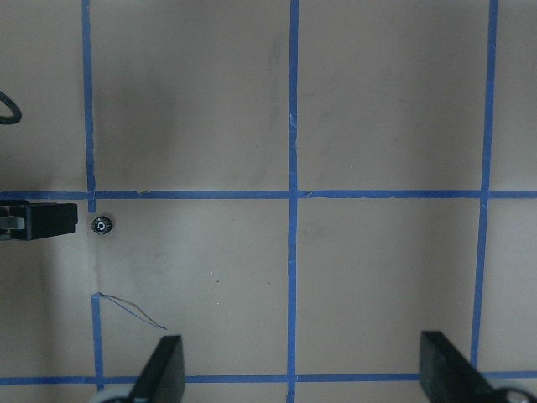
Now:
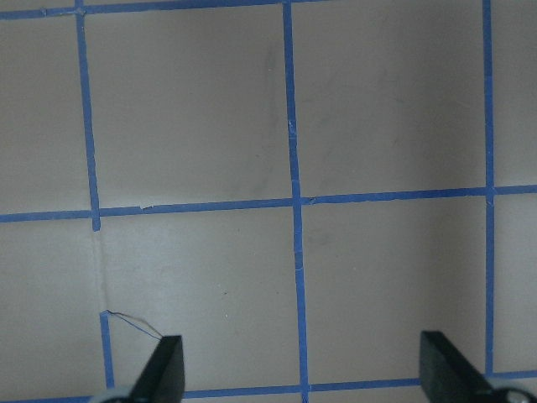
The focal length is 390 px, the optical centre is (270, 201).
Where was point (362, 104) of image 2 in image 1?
[364, 101]
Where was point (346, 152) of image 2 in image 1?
[345, 148]
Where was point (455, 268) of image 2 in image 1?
[445, 268]
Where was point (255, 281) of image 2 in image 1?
[248, 271]
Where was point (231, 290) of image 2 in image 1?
[223, 278]
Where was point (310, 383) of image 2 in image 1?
[296, 374]
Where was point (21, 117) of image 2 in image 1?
[20, 95]
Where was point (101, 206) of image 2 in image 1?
[97, 188]
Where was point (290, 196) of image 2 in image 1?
[287, 188]
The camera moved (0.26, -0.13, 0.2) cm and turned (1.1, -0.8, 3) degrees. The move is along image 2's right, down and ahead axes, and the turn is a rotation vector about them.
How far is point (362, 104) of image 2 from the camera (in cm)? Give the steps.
In image 1: (364, 101)
Lens distortion: small
Without the rotation = (364, 101) rotated by (-1.1, 0.8, -3) degrees = (364, 104)
Shift in x = 364 - 362 = 2 px, too small to triangulate
Depth ≈ 46.8 cm
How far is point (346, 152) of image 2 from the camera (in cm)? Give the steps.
In image 1: (345, 148)
Lens distortion: small
Without the rotation = (345, 148) rotated by (-1.1, 0.8, -3) degrees = (348, 151)
Shift in x = 348 - 346 = 2 px, too small to triangulate
Depth ≈ 47.3 cm
